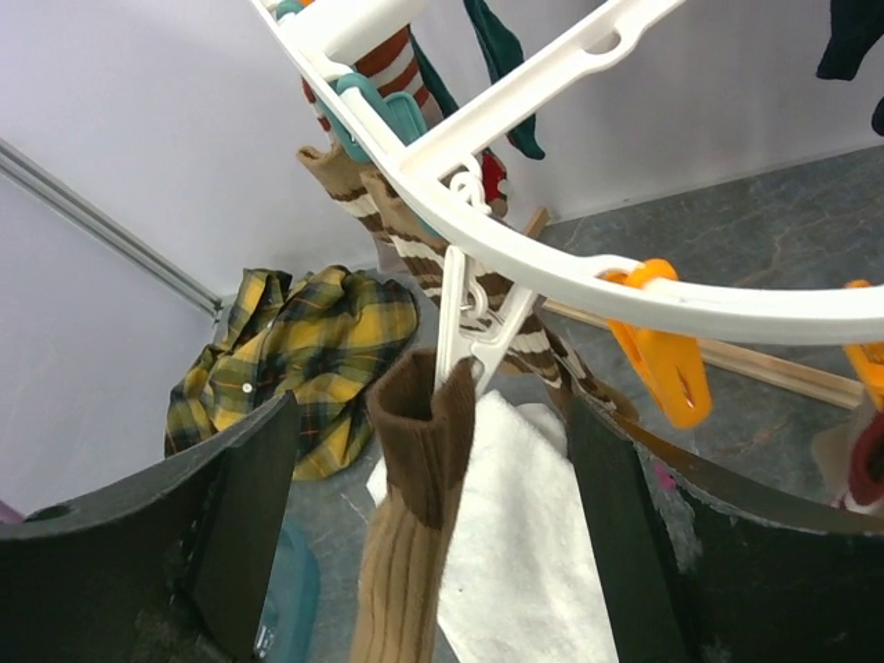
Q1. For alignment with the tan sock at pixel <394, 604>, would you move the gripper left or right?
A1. left

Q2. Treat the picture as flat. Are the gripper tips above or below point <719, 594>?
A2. above

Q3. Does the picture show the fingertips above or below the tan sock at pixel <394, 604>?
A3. above

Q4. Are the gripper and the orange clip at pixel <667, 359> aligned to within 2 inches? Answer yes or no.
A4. no

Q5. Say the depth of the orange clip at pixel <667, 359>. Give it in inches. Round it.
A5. approx. 6 inches

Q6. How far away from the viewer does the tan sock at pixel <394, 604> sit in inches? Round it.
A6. approx. 6 inches

